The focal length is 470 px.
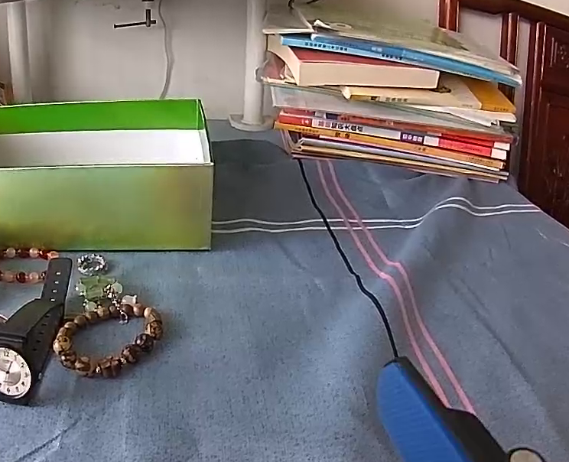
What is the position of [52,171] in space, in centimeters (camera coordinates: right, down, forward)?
(-16.5, -4.3, 30.7)

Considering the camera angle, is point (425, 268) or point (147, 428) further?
point (425, 268)

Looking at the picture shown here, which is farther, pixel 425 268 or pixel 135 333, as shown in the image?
pixel 425 268

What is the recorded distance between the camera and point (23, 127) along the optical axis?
1.530ft

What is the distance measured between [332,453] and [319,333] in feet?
0.305

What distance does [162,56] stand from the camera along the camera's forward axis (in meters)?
0.675

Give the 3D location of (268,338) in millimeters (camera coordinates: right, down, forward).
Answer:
(-9, 66, 288)

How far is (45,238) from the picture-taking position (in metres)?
0.331

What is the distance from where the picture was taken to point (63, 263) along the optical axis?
0.976 ft

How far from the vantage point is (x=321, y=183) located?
1.655ft

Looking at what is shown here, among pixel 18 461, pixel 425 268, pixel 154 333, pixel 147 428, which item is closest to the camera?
pixel 18 461

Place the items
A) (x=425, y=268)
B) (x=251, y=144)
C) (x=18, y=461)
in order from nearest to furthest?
(x=18, y=461), (x=425, y=268), (x=251, y=144)

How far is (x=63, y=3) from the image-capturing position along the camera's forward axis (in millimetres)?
597

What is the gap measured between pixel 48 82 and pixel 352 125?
472 mm

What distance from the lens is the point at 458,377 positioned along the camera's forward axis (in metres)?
0.274

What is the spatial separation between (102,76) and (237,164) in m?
0.315

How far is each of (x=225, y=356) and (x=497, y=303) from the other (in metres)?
0.220

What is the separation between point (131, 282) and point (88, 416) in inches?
4.80

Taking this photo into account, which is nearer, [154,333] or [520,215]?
[154,333]

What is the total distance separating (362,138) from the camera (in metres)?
0.554

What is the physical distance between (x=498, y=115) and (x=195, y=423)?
496 mm

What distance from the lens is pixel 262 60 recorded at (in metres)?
0.636

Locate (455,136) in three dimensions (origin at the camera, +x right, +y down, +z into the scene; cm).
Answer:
(21.5, -11.3, 54.8)
